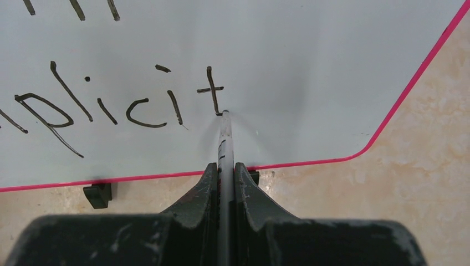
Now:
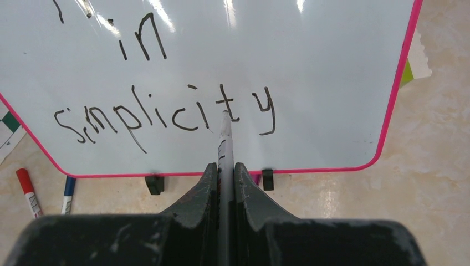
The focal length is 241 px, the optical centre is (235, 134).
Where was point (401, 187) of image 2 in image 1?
[383, 180]
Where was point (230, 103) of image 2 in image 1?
[218, 92]
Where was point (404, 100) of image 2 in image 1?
hidden
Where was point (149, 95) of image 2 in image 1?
[87, 79]
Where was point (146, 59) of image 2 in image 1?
[78, 18]
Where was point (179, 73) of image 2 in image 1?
[141, 45]
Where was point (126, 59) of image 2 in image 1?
[33, 14]
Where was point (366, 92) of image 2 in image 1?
[387, 86]
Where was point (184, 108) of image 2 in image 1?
[148, 99]
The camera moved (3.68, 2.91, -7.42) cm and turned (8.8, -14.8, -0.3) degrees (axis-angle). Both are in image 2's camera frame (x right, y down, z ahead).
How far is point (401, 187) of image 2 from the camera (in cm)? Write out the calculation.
Same point in image 1: (383, 180)
Lens distortion: small
Corrected for the turn = (383, 180) rotated by (-8.8, 14.8, 0.3) degrees = (499, 238)
Disparity in x = 499 - 401 = 98 px
Pixels from centre = 499 - 235 = 264 px
Depth = (focal length · move right - pixels from centre · move ahead) / disparity = (241 · 3.68 - 264 · (-7.42)) / 98 = (886.88 - (-1958.88)) / 98 = 2845.76 / 98 = 29.0 cm
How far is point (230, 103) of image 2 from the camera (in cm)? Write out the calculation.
Same point in image 1: (218, 92)
Lens distortion: small
Corrected for the turn = (218, 92) rotated by (-8.8, 14.8, 0.3) degrees = (281, 129)
Disparity in x = 281 - 230 = 51 px
Pixels from centre = 281 - 235 = 46 px
Depth = (focal length · move right - pixels from centre · move ahead) / disparity = (241 · 3.68 - 46 · (-7.42)) / 51 = (886.88 - (-341.32)) / 51 = 1228.2 / 51 = 24.1 cm
